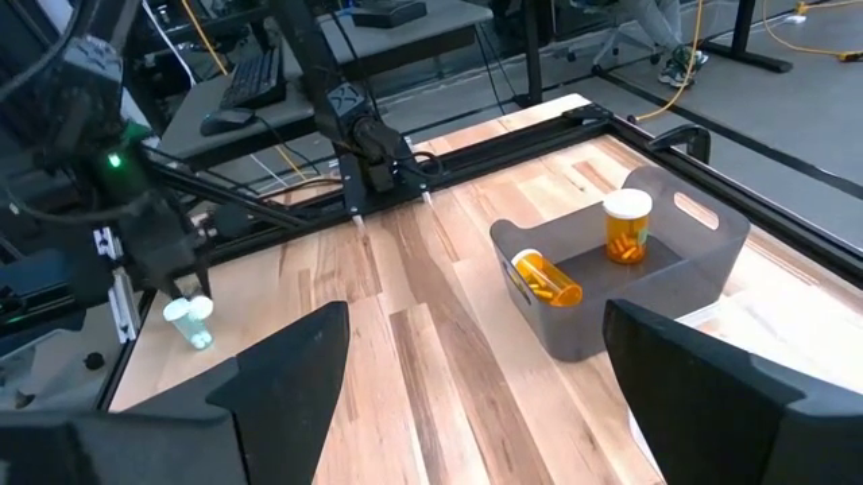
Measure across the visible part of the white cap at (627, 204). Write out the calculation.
True size ≈ 4.6 cm
Edge pixels: (603, 204), (651, 204)
Size in pixels = 651 - 603 = 48 px
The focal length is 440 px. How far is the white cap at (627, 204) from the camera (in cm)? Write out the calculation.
Distance = focal length · true size / size in pixels = 440 · 4.6 / 48 = 42.2 cm
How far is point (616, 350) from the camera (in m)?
0.099
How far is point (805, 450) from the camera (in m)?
0.054
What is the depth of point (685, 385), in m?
0.076
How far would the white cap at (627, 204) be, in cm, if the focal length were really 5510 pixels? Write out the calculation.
Distance = focal length · true size / size in pixels = 5510 · 4.6 / 48 = 528.0 cm
